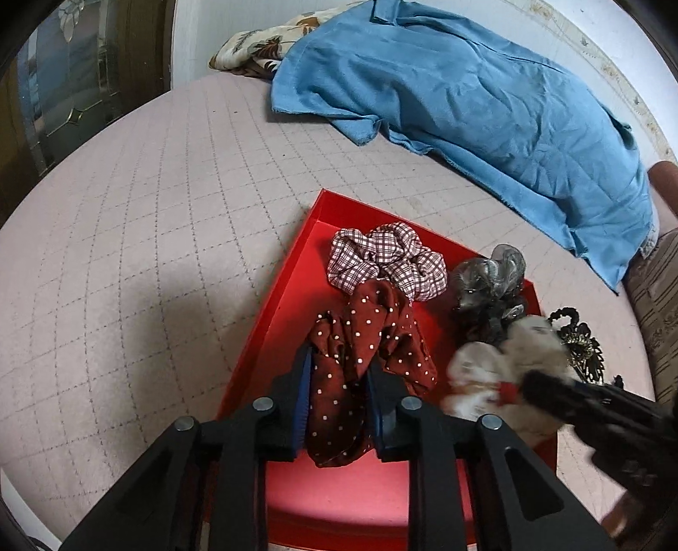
1. Guess how far the bed at pixel (126, 262) is from the lens.
(A) 443 mm
(B) 269 mm
(C) 163 mm
(C) 163 mm
2. Distance from the bed at pixel (126, 262) to the spot at pixel (320, 404)?
(A) 514 mm
(B) 189 mm
(C) 312 mm
(B) 189 mm
3. In this photo, does the dark red dotted scrunchie at pixel (361, 341) lie less than 200 mm from the point the shot was taken from?
(A) No
(B) Yes
(B) Yes
4. How far is the spot at pixel (184, 168) to the dark red dotted scrunchie at pixel (361, 341)?
(A) 140 mm
(B) 100 mm
(C) 278 mm
(D) 197 mm
(C) 278 mm
5. Using depth, how far is the spot at pixel (332, 275) from the spot at pixel (364, 143)?
(A) 279 mm
(B) 175 mm
(A) 279 mm
6. Tell me how far into the scene the spot at pixel (184, 168) sits, measured from the camera.
(A) 451 mm
(B) 1497 mm
(C) 248 mm
(D) 822 mm
(C) 248 mm
